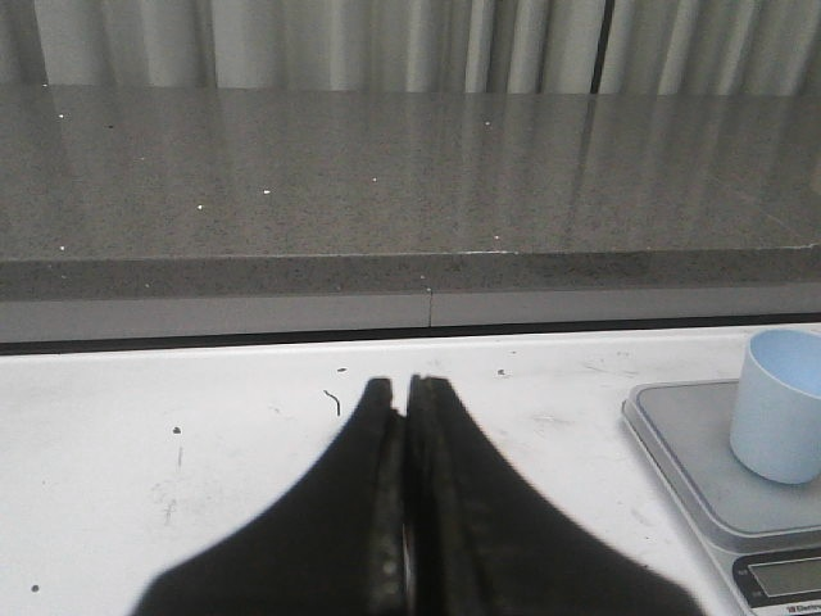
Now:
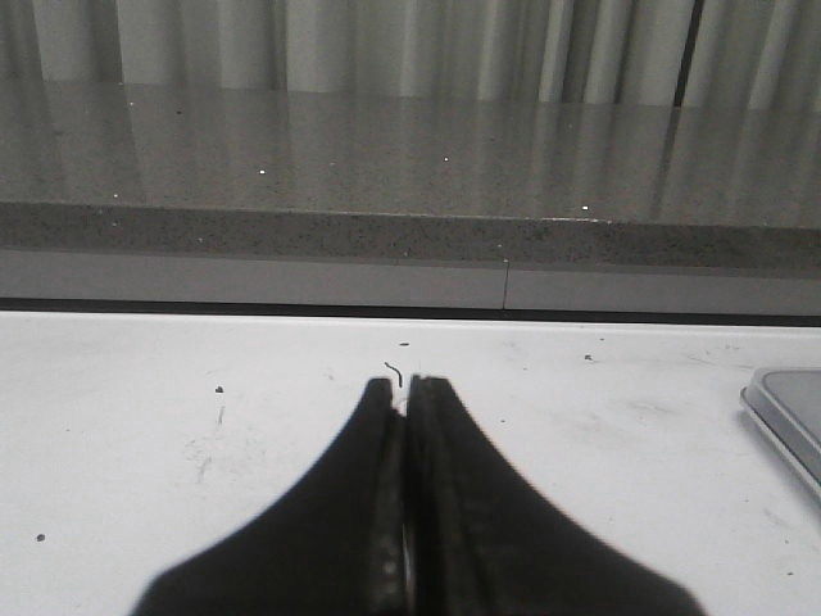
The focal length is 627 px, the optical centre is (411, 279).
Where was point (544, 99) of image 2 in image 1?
[470, 90]
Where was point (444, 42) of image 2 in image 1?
[372, 36]
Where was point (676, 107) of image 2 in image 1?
[593, 95]
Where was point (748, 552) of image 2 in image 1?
hidden
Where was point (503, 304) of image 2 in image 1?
[429, 322]
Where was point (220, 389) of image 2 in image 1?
[177, 430]
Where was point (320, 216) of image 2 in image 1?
[258, 260]
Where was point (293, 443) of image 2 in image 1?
[246, 480]
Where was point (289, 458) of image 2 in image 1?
[243, 495]
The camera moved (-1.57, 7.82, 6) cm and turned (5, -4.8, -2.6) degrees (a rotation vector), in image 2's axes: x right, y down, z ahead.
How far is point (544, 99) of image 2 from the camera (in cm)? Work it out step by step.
In image 1: (470, 90)
Lens distortion: small
With the camera's turn undone = (470, 90) rotated by (-5, 4.8, 2.6) degrees = (529, 150)
Parallax in y = 150 − 99 = 51 px
Pixels from centre = 150 − 279 = -129 px
Depth = (focal length × move down − pixels from centre × move ahead) / parallax = (627 × 7.82 − (-129) × 6) / 51 = (4903.14 − (-774)) / 51 = 5677.14 / 51 = 111.3 cm
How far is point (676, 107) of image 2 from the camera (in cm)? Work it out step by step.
In image 1: (593, 95)
Lens distortion: small
With the camera's turn undone = (593, 95) rotated by (-5, 4.8, 2.6) degrees = (654, 158)
Parallax in y = 158 − 107 = 51 px
Pixels from centre = 158 − 279 = -121 px
Depth = (focal length × move down − pixels from centre × move ahead) / parallax = (627 × 7.82 − (-121) × 6) / 51 = (4903.14 − (-726)) / 51 = 5629.14 / 51 = 110.4 cm
